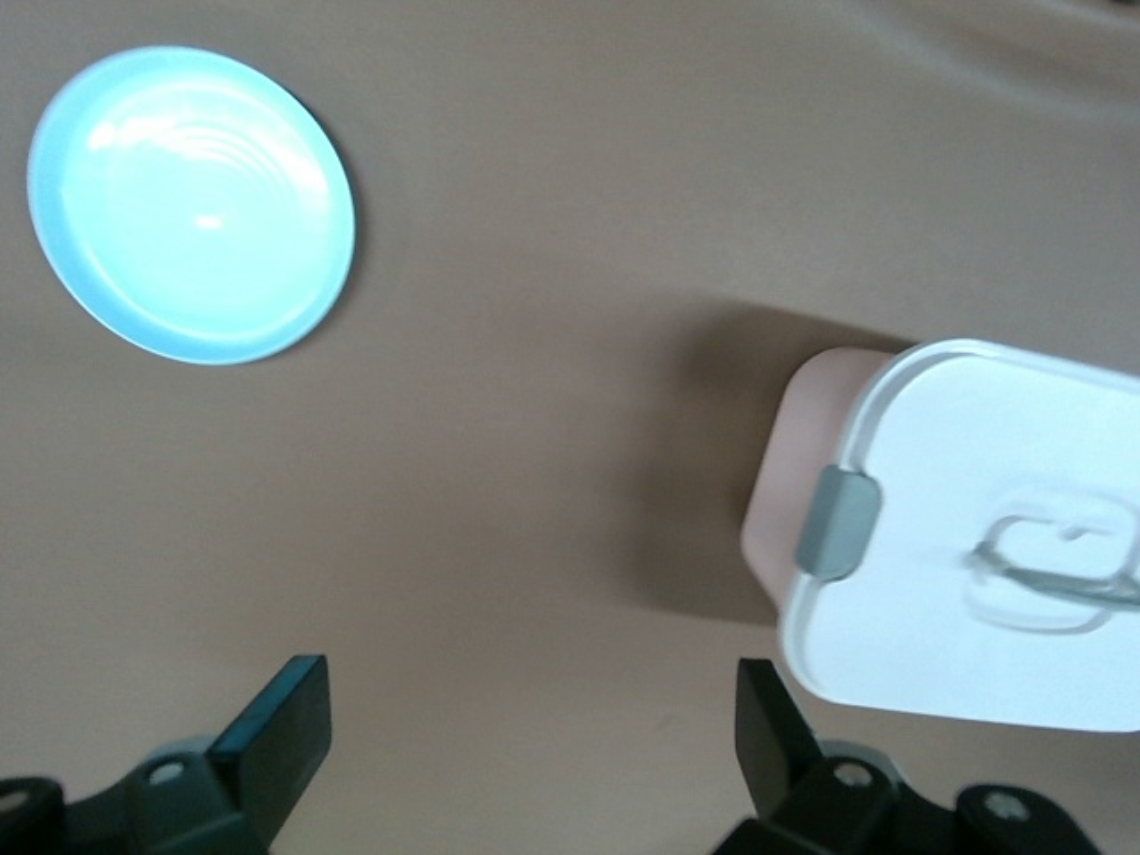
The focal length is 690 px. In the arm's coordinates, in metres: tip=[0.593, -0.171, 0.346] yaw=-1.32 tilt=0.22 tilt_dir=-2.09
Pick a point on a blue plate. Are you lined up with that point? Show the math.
Blue plate: at (191, 207)
Where the gripper would land: (481, 406)
Gap right in the picture ≈ -0.176 m
Gap up in the picture ≈ 0.139 m
Picture right, in the arm's axes = (cos(yaw), sin(yaw)) = (cos(-1.32), sin(-1.32)) = (0.248, -0.969)
Picture up, in the arm's axes = (-sin(yaw), cos(yaw)) = (0.969, 0.248)
Move = gap right × picture right + gap up × picture up = -0.176 × (0.248, -0.969) + 0.139 × (0.969, 0.248) = (0.091, 0.205) m
Goal = tip + move = (0.593, -0.171) + (0.091, 0.205) = (0.684, 0.034) m
Length of the move = √(0.091² + 0.205²) = 0.224 m
Lined up (within 0.02 m)? 0.224 ≥ 0.02, so no
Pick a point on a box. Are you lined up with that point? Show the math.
Box: at (998, 428)
Where the gripper would land: (481, 406)
Gap right in the picture ≈ 0.291 m
Gap up in the picture ≈ 0.003 m
Picture right, in the arm's axes = (cos(yaw), sin(yaw)) = (cos(-1.32), sin(-1.32)) = (0.248, -0.969)
Picture up, in the arm's axes = (-sin(yaw), cos(yaw)) = (0.969, 0.248)
Move = gap right × picture right + gap up × picture up = 0.291 × (0.248, -0.969) + 0.003 × (0.969, 0.248) = (0.075, -0.281) m
Goal = tip + move = (0.593, -0.171) + (0.075, -0.281) = (0.668, -0.452) m
Length of the move = √(0.075² + (-0.281)²) = 0.291 m
Lined up (within 0.02 m)? 0.291 ≥ 0.02, so no
